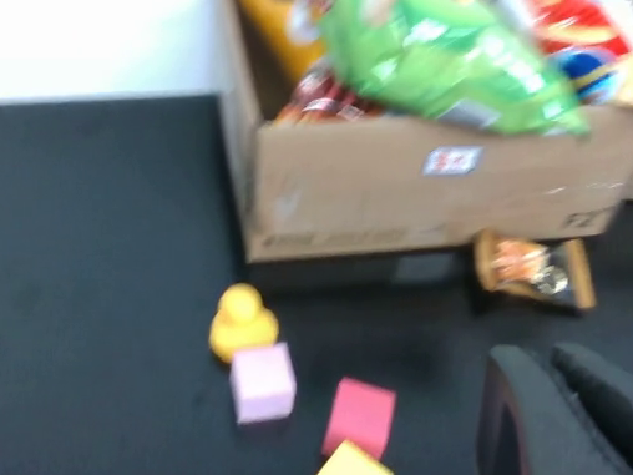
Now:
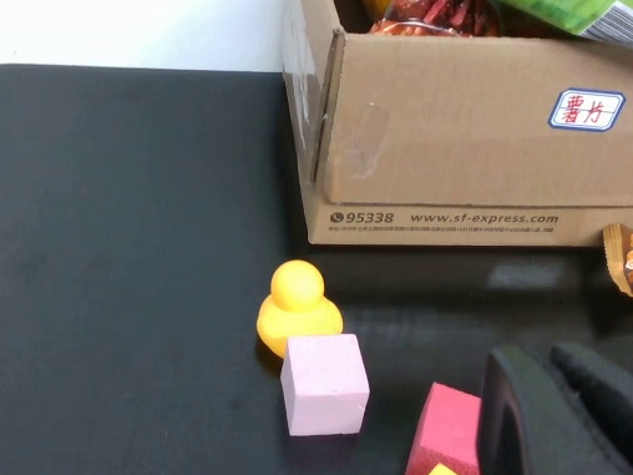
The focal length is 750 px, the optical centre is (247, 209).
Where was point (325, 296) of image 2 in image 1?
[264, 305]
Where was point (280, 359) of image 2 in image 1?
[229, 364]
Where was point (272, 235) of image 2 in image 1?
[219, 255]
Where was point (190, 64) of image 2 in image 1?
[141, 92]
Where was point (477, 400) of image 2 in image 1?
[371, 389]
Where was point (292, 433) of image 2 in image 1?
[240, 421]
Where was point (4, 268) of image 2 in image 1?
[8, 304]
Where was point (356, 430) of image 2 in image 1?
[288, 415]
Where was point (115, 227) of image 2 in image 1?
[92, 259]
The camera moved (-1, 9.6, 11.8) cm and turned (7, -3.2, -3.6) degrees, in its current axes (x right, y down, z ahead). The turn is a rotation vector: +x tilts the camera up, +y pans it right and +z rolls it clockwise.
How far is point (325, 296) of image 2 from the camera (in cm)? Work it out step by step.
In image 1: (264, 305)
Lens distortion: small
Without the rotation = (264, 305) rotated by (-7, 3.2, 3.6) degrees = (298, 403)
Shift in y = 403 − 296 = 107 px
Pixels from centre = 403 − 209 = 194 px
Depth = (focal length × move down − pixels from centre × move ahead) / shift = (750 × 9.6 − 194 × 11.8) / 107 = (7200 − 2289.2) / 107 = 4910.8 / 107 = 45.9 cm
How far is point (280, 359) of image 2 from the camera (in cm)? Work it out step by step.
In image 1: (229, 364)
Lens distortion: small
Without the rotation = (229, 364) rotated by (-7, 3.2, 3.6) degrees = (258, 462)
Shift in y = 462 − 359 = 103 px
Pixels from centre = 462 − 209 = 253 px
Depth = (focal length × move down − pixels from centre × move ahead) / shift = (750 × 9.6 − 253 × 11.8) / 103 = (7200 − 2985.4) / 103 = 4214.6 / 103 = 40.9 cm
